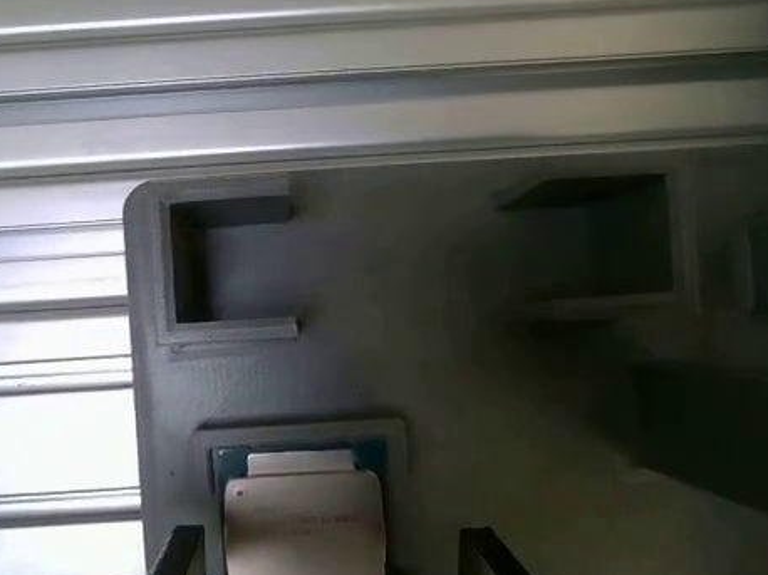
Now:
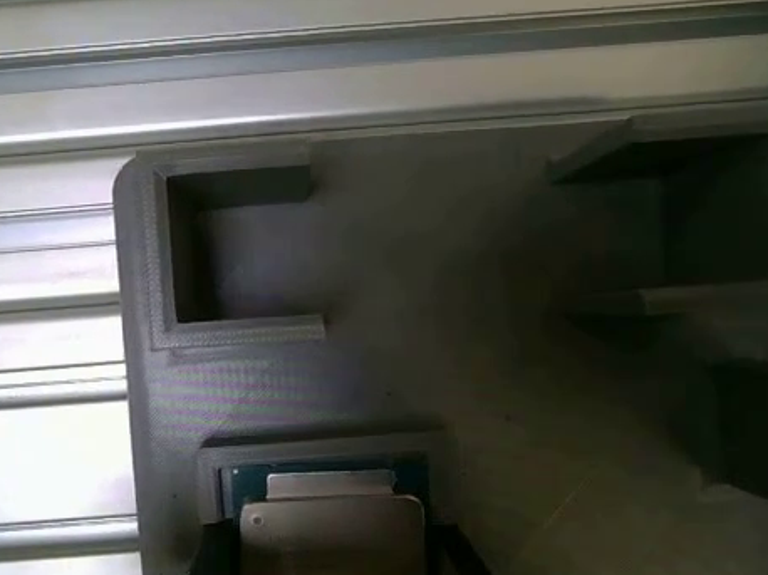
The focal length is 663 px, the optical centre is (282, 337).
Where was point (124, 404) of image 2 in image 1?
[131, 393]
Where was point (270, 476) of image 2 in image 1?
[251, 456]
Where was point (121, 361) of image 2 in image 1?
[129, 355]
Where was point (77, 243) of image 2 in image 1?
[97, 253]
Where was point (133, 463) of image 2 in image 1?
[137, 444]
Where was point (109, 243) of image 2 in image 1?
[123, 254]
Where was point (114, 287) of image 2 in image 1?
[125, 292]
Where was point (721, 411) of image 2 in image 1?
[642, 405]
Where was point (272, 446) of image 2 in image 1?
[254, 430]
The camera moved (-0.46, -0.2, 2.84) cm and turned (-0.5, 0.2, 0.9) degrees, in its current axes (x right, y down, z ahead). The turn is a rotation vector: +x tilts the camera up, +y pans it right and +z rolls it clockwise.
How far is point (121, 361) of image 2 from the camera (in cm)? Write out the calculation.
Match in image 1: (129, 355)
Lens distortion: small
With the camera's turn undone = (129, 355) rotated by (0.5, -0.2, -0.9) degrees = (127, 352)
Shift in y = 352 − 361 = -9 px, too small to triangulate
Depth ≈ 16.7 cm
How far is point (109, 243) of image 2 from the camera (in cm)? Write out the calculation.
Match in image 1: (123, 254)
Lens distortion: small
With the camera's turn undone = (123, 254) rotated by (0.5, -0.2, -0.9) degrees = (119, 251)
Shift in x = 119 − 109 = 10 px
Pixels from centre = 119 − 282 = -163 px
Depth = (focal length × move right − pixels from centre × move ahead) / shift = (663 × (-0.46) − (-163) × 2.84) / 10 = (-304.98 − (-462.92)) / 10 = 157.94 / 10 = 15.8 cm
